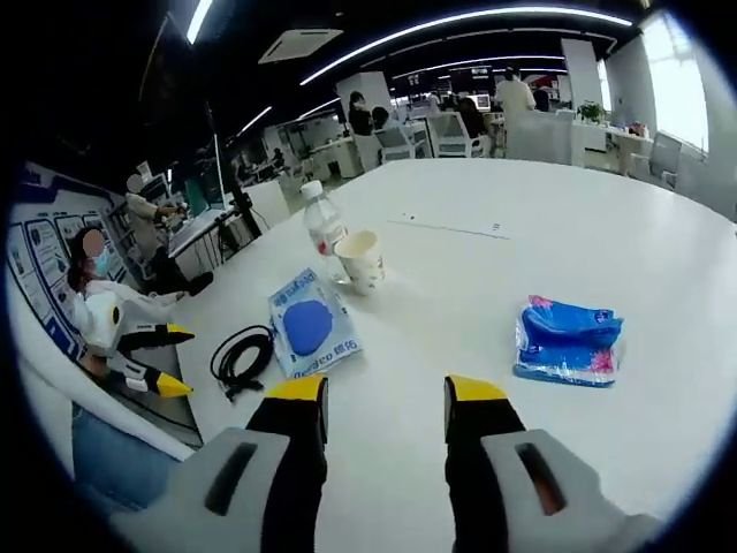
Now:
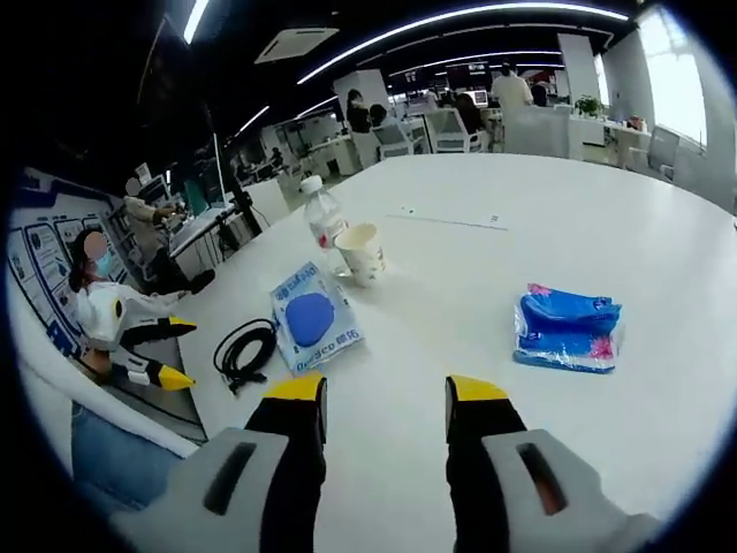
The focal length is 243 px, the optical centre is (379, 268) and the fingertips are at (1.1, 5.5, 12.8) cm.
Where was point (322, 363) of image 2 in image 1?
[320, 372]
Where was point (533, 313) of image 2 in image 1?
[534, 327]
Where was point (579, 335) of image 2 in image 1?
[580, 349]
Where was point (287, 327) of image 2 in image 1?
[285, 335]
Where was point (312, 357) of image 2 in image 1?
[310, 367]
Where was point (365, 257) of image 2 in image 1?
[365, 265]
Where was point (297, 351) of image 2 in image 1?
[294, 360]
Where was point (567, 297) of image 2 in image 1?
[568, 310]
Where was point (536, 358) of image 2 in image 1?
[536, 372]
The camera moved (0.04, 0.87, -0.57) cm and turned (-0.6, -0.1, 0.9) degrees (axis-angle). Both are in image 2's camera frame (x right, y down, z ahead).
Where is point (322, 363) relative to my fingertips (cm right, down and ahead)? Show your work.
In image 1: (320, 372)
Lens distortion: small
Corrected for the turn = (320, 372) rotated by (0.6, 0.1, -0.9) degrees = (322, 370)
Parallax in y = 370 - 363 = 7 px, too small to triangulate
Estimated depth ≈ 28.6 cm
Right of the camera ≈ -7.2 cm
Down from the camera ≈ 11.9 cm
From the fingertips = (right, down, depth) - fingertips = (-7.2, 11.9, 28.6) - (1.1, 5.5, 12.8) = (-8.3, 6.4, 15.8) cm
Between the fingers? no
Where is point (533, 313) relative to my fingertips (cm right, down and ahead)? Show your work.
In image 1: (534, 327)
Lens distortion: too large to triangulate
Estimated depth ≈ 22.3 cm
Right of the camera ≈ 16.7 cm
Down from the camera ≈ 4.9 cm
From the fingertips = (right, down, depth) - fingertips = (16.7, 4.9, 22.3) - (1.1, 5.5, 12.8) = (15.6, -0.6, 9.5) cm
Between the fingers? no
